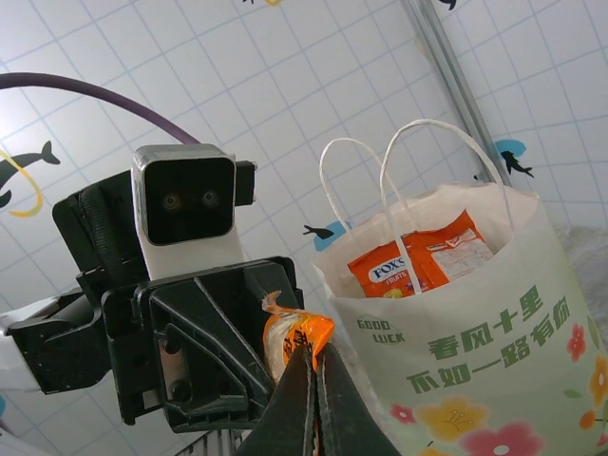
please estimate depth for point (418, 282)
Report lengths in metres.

About 0.343 metres

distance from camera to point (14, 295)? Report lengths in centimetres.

About 59.3 centimetres

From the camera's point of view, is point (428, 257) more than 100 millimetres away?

Yes

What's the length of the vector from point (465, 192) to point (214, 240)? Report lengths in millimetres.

About 290 millimetres

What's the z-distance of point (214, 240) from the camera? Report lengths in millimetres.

About 187 millimetres

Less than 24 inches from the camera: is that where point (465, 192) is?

Yes

